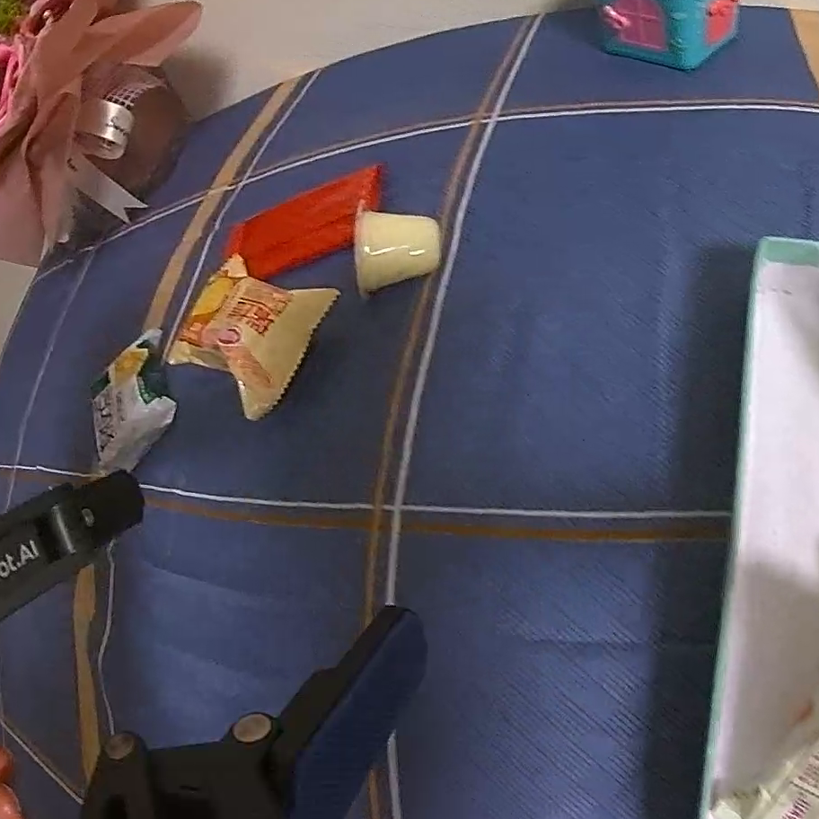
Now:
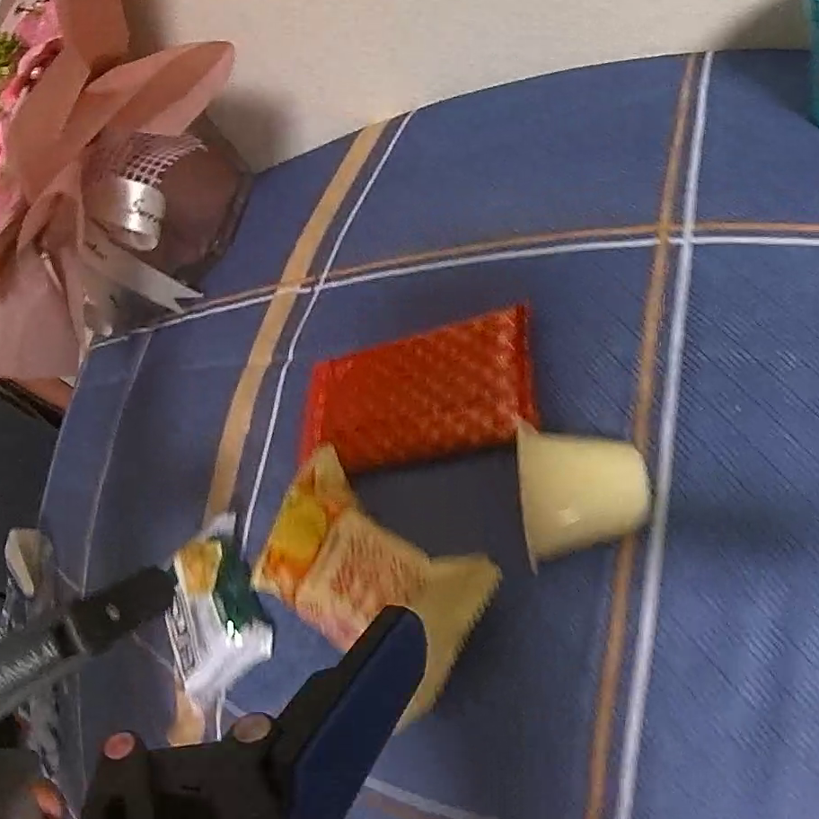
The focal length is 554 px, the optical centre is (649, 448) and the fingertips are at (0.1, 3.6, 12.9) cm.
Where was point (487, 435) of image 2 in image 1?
[347, 237]
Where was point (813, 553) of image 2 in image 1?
[551, 273]
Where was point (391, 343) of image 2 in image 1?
[289, 200]
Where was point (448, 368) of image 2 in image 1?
[325, 206]
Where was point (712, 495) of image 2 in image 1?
[485, 247]
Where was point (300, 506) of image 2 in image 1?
[213, 284]
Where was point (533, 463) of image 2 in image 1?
[366, 226]
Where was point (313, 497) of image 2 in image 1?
[223, 279]
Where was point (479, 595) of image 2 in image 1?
[323, 306]
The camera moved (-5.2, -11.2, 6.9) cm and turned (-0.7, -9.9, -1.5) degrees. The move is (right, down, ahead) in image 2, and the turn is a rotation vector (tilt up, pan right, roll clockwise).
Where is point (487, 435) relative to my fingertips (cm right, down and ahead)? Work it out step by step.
In image 1: (347, 237)
Lens distortion: too large to triangulate
Depth by eye ≈ 19.3 cm
Right of the camera ≈ -5.8 cm
Down from the camera ≈ -0.5 cm
Offset = (right, down, depth) - fingertips = (-5.8, -0.5, 19.3) - (0.1, 3.6, 12.9) = (-5.9, -4.1, 6.4) cm
Between the fingers? no
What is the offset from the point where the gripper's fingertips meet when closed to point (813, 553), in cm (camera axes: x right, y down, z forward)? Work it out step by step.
In image 1: (551, 273)
Lens distortion: small
With the camera's turn undone = (551, 273) rotated by (0.7, 9.9, 1.5) degrees = (652, 267)
Disparity in y = 267 - 553 = -286 px
Pixels from centre = 267 - 448 = -181 px
Depth = (focal length · move down - pixels from centre · move ahead) / disparity = (554 · (-11.2) - (-181) · 6.9) / (-286) = (-6204.8 - (-1248.9)) / (-286) = -4955.9 / (-286) = 17.3 cm
Right of the camera ≈ 5.3 cm
Down from the camera ≈ 3.4 cm
Offset = (right, down, depth) - fingertips = (5.3, 3.4, 17.3) - (0.1, 3.6, 12.9) = (5.2, -0.2, 4.4) cm
Between the fingers? no
